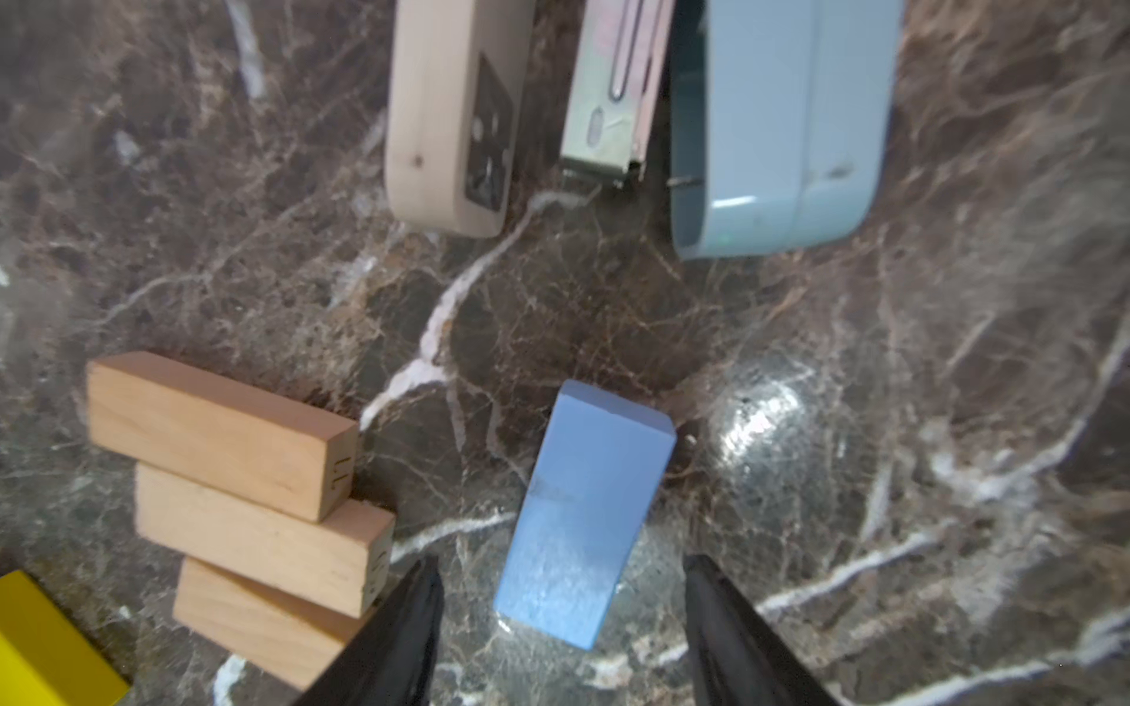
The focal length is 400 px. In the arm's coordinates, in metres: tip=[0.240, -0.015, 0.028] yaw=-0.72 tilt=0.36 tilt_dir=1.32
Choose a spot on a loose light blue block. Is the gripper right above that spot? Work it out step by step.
Loose light blue block: at (587, 513)
Where the gripper would land: (566, 565)
Gap right in the image ≈ 0.004 m
Gap up in the image ≈ 0.015 m
Image right, in the arm's axes = (cos(yaw), sin(yaw)) = (cos(-0.72), sin(-0.72)) = (0.752, -0.659)
Image up, in the arm's axes = (-sin(yaw), cos(yaw)) = (0.659, 0.752)
Move = gap right × image right + gap up × image up = 0.004 × (0.752, -0.659) + 0.015 × (0.659, 0.752) = (0.013, 0.009) m
Target = tip + move = (0.240, -0.015) + (0.013, 0.009) = (0.253, -0.006) m
Distance to move = √(0.013² + 0.009²) = 0.016 m
Lined up (within 0.02 m)? 0.016 < 0.02, so yes
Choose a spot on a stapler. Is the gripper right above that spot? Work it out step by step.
Stapler: at (784, 122)
Where the gripper would land: (566, 565)
Gap right in the image ≈ 0.035 m
Gap up in the image ≈ 0.088 m
Image right, in the arm's axes = (cos(yaw), sin(yaw)) = (cos(-0.72), sin(-0.72)) = (0.752, -0.659)
Image up, in the arm's axes = (-sin(yaw), cos(yaw)) = (0.659, 0.752)
Move = gap right × image right + gap up × image up = 0.035 × (0.752, -0.659) + 0.088 × (0.659, 0.752) = (0.084, 0.043) m
Target = tip + move = (0.240, -0.015) + (0.084, 0.043) = (0.324, 0.028) m
Distance to move = √(0.084² + 0.043²) = 0.094 m
Lined up (within 0.02 m)? 0.094 ≥ 0.02, so no
